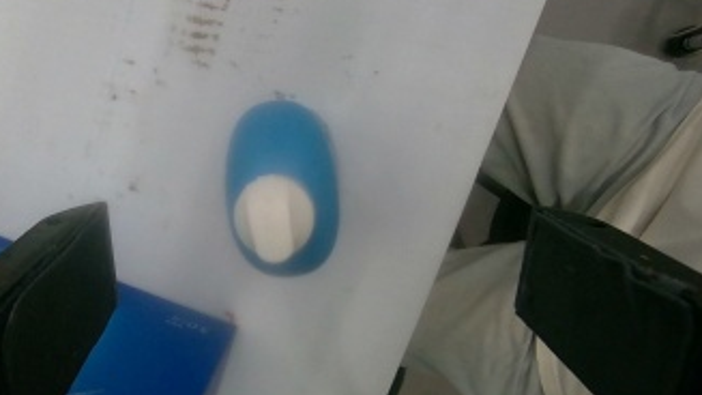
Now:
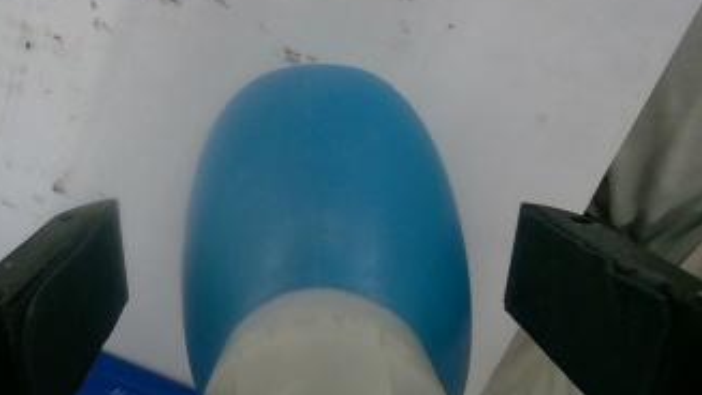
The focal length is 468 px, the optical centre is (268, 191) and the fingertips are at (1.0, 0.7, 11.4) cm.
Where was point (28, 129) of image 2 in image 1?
[114, 151]
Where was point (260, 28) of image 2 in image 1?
[259, 80]
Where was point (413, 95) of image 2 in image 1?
[355, 115]
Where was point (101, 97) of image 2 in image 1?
[160, 128]
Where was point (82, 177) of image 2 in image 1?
[148, 180]
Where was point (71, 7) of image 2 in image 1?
[141, 73]
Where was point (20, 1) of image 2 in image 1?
[109, 70]
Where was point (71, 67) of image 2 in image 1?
[141, 110]
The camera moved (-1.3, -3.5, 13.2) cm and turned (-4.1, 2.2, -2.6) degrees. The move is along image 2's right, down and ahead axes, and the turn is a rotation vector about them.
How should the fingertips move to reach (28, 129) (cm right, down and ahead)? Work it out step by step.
Match in image 1: (114, 151)
Lens distortion: small
With the camera's turn undone = (114, 151) rotated by (4.1, -2.2, 2.6) degrees = (95, 109)
Parallax in x = 95 - 28 = 67 px
Pixels from centre = 95 - 268 = -173 px
Depth = (focal length * move right - pixels from centre * move ahead) / parallax = (468 * (-1.3) - (-173) * 13.2) / 67 = (-608.4 - (-2283.6)) / 67 = 1675.2 / 67 = 25.0 cm
Right of the camera = (x - centre x) * depth / focal length = (28 - 268) * 25.0 / 468 = -12.8 cm
Down from the camera = (y - centre y) * depth / focal length = (129 - 191) * 25.0 / 468 = -3.3 cm
From the fingertips = (right, down, depth) - fingertips = (-12.8, -3.3, 25.0) - (1.0, 0.7, 11.4) = (-13.8, -4.0, 13.6) cm
Between the fingers? no
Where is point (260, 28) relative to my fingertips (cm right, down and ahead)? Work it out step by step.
Match in image 1: (259, 80)
Lens distortion: small, but the shift is too small to rely on once the turn is undone
Depth by eye: about 22.7 cm
Right of the camera = (x - centre x) * depth / focal length = (260 - 268) * 22.7 / 468 = -0.4 cm
Down from the camera = (y - centre y) * depth / focal length = (28 - 191) * 22.7 / 468 = -7.9 cm
From the fingertips = (right, down, depth) - fingertips = (-0.4, -7.9, 22.7) - (1.0, 0.7, 11.4) = (-1.4, -8.6, 11.3) cm
Between the fingers? no
